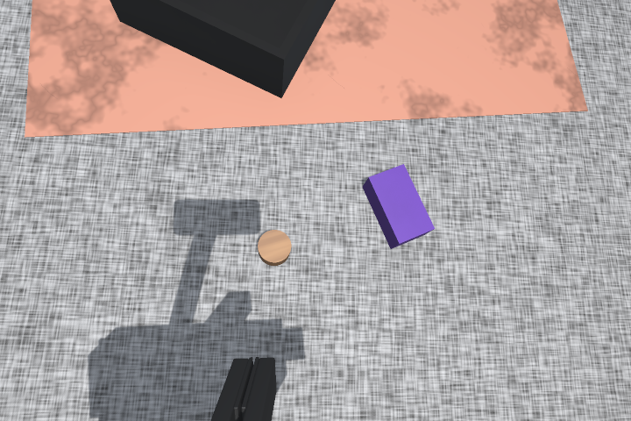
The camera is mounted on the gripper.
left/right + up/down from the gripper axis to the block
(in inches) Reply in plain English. To face the block head-on, the hand should translate 3.5 in right and 0.9 in up.
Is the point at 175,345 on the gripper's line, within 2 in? No.
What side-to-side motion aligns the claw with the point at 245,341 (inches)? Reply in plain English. The left/right displacement of the point at 245,341 relative to the tool tip is 1.5 in left.
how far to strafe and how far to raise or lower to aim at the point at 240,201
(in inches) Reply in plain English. Relative to where the gripper currently aims, the point at 240,201 lies 1.9 in left and 1.0 in up.
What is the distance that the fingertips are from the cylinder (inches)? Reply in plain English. The distance from the fingertips to the cylinder is 7.6 in.
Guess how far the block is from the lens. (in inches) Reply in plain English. From the viewpoint of this photo, the block is 15.1 in away.
